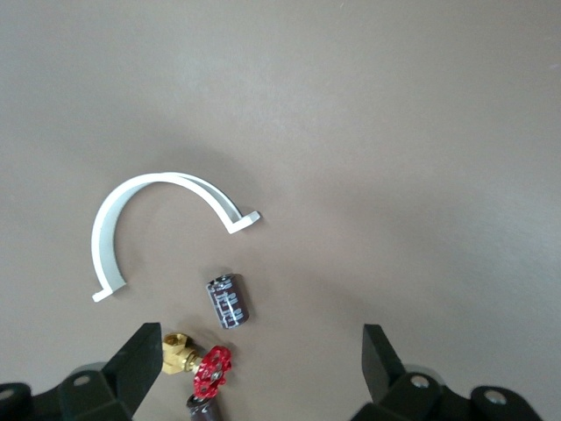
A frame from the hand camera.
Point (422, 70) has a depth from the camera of 285 mm.
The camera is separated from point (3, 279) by 403 mm.
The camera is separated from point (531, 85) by 273 mm.
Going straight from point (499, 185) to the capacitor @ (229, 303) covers 264 mm.
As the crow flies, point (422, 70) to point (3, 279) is 507 mm.
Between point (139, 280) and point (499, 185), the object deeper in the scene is point (139, 280).
